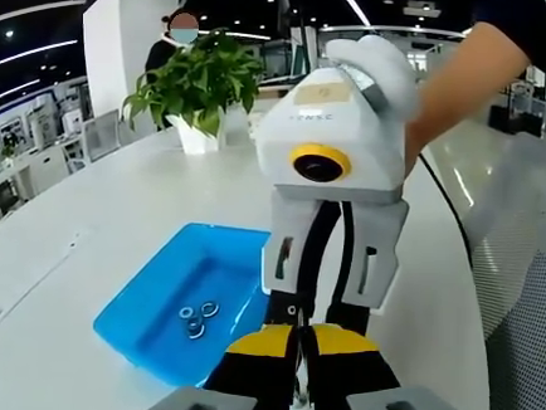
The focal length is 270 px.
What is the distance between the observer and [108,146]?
2.192 metres

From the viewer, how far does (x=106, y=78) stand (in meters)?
2.584

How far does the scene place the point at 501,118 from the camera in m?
3.308

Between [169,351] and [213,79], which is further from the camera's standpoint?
[213,79]

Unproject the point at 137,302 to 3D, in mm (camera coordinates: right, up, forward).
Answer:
(-130, -91, 217)

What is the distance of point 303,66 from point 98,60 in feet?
8.914

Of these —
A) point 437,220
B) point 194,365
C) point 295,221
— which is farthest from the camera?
point 437,220

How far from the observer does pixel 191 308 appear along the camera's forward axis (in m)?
0.244

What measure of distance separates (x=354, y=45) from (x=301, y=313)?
14.6 cm

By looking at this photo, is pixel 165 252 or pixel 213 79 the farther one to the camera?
pixel 213 79

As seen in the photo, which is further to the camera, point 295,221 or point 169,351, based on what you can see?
point 169,351

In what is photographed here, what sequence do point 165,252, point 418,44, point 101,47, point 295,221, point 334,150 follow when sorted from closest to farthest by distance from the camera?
point 334,150, point 295,221, point 165,252, point 101,47, point 418,44

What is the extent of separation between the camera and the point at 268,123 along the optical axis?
0.113 m

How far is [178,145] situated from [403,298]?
858mm

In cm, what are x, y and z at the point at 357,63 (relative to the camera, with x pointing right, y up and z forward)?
(3.8, 6.7, 10.8)

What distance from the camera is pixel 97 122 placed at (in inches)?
78.52

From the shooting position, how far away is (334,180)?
121mm

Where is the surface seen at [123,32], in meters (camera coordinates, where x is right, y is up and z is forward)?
(-1.797, 1.985, 2.245)

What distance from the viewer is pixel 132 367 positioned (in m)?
0.185

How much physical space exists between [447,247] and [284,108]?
28.0cm

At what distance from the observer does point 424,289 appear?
225 millimetres

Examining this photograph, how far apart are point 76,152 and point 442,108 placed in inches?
127.30
